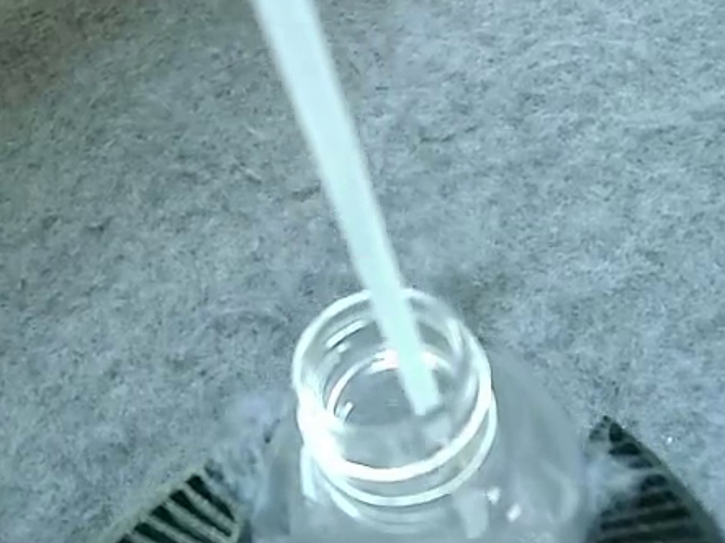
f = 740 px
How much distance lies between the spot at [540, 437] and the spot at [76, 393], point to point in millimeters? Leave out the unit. 198
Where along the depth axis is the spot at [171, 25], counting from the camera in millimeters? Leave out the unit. 378
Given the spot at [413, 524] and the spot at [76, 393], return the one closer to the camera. spot at [413, 524]
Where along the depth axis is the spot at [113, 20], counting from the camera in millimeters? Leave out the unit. 389
